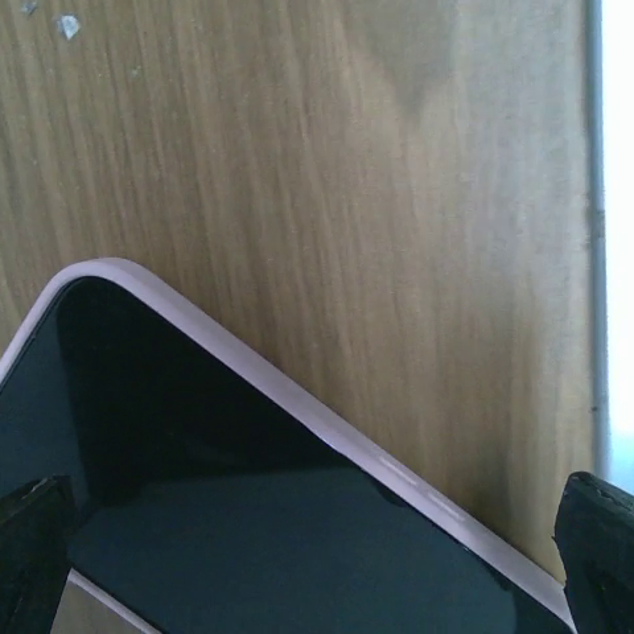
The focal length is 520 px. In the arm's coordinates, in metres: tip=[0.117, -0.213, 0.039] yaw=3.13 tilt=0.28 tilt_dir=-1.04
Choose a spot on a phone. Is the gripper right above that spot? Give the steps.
Phone: at (241, 511)
Spot straight below the gripper: (326, 453)
Gap right in the picture ≈ -0.022 m
Gap up in the picture ≈ -0.016 m
Picture right, in the arm's axes = (cos(yaw), sin(yaw)) = (cos(3.13), sin(3.13)) = (-1.000, 0.012)
Picture up, in the arm's axes = (-sin(yaw), cos(yaw)) = (-0.012, -1.000)
Move = gap right × picture right + gap up × picture up = -0.022 × (-1.000, 0.012) + (-0.016) × (-0.012, -1.000) = (0.022, 0.016) m
New position = tip + move = (0.117, -0.213) + (0.022, 0.016) = (0.139, -0.197) m
Distance to move = √(0.022² + 0.016²) = 0.027 m
Lined up (within 0.02 m)? 0.027 ≥ 0.02, so no
